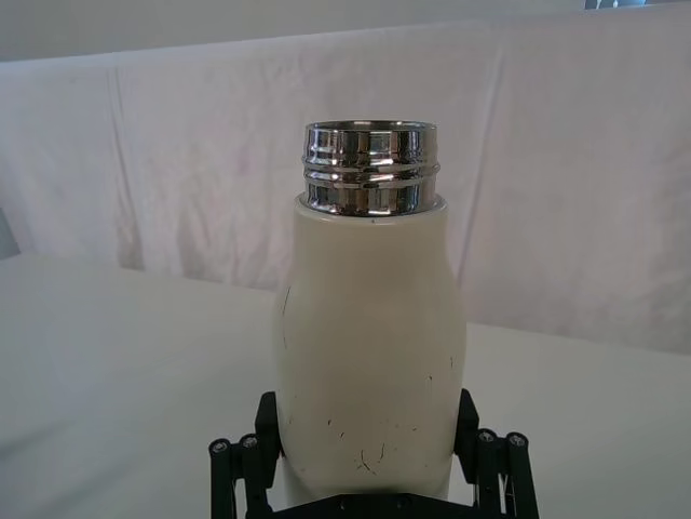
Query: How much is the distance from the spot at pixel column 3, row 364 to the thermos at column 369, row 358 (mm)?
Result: 460
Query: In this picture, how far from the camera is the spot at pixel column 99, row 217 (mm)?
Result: 721
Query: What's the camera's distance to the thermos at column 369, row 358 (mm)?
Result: 125
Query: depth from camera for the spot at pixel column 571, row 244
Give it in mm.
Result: 458
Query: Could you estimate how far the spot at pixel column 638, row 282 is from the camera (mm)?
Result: 447
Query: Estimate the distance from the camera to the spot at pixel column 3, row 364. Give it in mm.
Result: 417
